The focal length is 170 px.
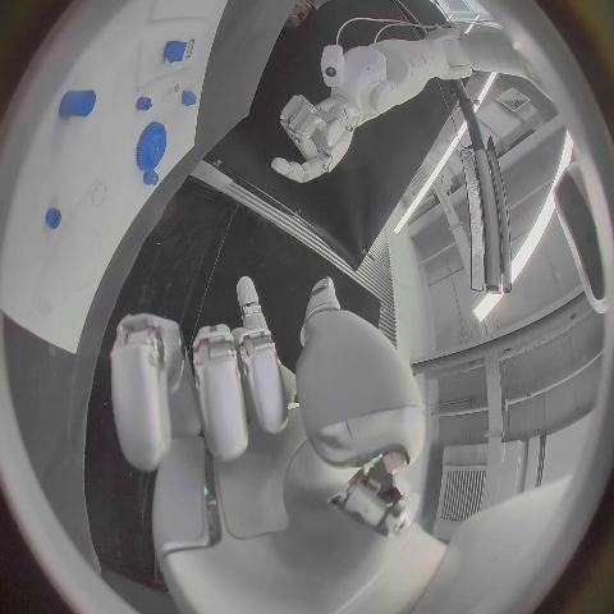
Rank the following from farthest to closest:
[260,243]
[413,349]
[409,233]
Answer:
[409,233], [413,349], [260,243]

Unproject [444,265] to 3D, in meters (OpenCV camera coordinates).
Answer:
(2.362, -0.555, 2.250)

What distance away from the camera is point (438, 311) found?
2238mm

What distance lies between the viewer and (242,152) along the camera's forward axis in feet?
2.61

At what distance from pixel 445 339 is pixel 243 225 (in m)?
2.82

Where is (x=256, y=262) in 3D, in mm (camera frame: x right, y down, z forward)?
(-231, -184, 864)

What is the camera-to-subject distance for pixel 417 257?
255.8 centimetres

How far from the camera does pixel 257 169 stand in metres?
0.87

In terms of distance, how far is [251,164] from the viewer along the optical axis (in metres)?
0.84

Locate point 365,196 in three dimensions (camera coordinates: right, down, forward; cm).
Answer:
(43.1, -60.1, 103.3)

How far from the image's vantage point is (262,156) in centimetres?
82.9

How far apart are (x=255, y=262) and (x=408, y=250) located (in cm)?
255.1

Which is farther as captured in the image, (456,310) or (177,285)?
(456,310)

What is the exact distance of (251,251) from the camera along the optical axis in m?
0.86

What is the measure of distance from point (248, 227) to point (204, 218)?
0.778ft

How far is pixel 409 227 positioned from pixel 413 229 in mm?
92

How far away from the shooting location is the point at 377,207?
1.09 metres

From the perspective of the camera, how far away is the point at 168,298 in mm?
621

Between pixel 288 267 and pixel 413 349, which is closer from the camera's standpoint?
pixel 288 267

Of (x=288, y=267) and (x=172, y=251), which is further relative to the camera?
(x=288, y=267)

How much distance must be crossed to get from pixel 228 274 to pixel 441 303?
2.94 m

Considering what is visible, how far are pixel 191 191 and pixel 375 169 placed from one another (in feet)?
3.52

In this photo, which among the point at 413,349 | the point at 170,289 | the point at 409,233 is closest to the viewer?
the point at 170,289
